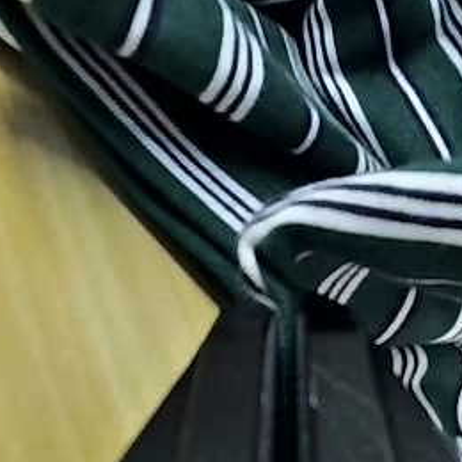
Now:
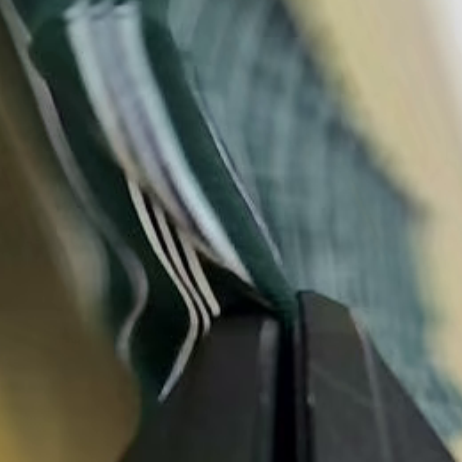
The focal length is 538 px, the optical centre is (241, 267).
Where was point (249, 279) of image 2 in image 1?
moved
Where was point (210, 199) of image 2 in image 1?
moved
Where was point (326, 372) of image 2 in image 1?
on the gripper
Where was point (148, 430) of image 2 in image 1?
on the gripper
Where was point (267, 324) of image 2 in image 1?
on the gripper
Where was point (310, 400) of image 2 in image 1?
on the gripper
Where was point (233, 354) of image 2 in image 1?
on the gripper
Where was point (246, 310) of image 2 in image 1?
on the gripper
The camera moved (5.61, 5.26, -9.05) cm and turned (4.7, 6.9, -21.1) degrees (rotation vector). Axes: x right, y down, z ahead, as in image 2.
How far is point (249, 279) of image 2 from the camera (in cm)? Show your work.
Match in image 1: it moved, so can't triangulate
Depth ≈ 8.4 cm
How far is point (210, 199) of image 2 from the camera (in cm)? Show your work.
Match in image 1: it moved, so can't triangulate
Depth ≈ 9.0 cm
